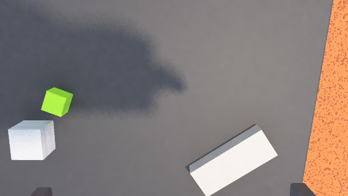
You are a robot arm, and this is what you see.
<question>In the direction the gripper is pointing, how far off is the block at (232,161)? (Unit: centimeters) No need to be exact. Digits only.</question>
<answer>17</answer>
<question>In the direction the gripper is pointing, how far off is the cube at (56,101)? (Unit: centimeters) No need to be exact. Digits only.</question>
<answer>18</answer>
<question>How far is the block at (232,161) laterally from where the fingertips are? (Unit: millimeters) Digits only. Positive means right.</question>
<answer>64</answer>
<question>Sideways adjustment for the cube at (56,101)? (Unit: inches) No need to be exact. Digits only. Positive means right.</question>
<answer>-4</answer>
